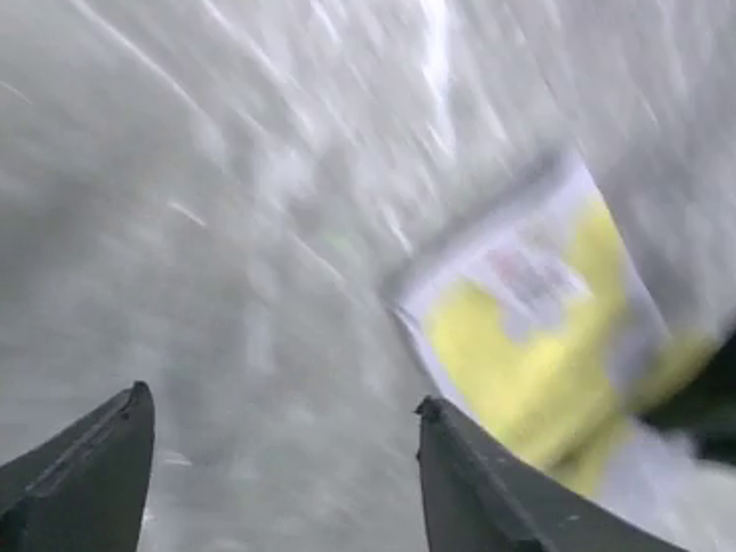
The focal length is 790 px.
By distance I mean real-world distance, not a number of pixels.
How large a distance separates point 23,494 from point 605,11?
1.248 ft

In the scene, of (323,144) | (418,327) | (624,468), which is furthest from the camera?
(624,468)

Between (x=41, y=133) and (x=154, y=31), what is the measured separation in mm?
55

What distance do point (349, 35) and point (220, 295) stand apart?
118mm

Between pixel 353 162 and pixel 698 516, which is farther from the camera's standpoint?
pixel 698 516

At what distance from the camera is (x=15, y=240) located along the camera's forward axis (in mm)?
257

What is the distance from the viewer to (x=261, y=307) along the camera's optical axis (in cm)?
30.5

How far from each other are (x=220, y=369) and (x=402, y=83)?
142 mm

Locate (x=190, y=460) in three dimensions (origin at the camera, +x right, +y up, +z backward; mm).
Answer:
(-67, -69, -290)

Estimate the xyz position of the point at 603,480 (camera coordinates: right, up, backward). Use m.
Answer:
(0.120, -0.105, -0.407)

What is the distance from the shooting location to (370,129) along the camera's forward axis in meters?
0.330

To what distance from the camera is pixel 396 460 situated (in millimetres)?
339

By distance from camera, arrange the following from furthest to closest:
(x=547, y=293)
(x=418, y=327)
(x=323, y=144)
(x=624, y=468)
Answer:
(x=624, y=468)
(x=547, y=293)
(x=418, y=327)
(x=323, y=144)

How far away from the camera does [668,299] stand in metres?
0.429

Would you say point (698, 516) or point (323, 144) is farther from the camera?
point (698, 516)

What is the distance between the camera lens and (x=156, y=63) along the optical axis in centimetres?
28.2

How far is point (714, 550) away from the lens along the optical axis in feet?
1.495

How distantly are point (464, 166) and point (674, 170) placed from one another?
0.458 ft

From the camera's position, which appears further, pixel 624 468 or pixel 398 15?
pixel 624 468

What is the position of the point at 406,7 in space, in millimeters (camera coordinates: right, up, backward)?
(16, 112, -338)

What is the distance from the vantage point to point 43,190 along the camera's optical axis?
262mm

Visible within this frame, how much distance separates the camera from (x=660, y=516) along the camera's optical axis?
43.1 centimetres
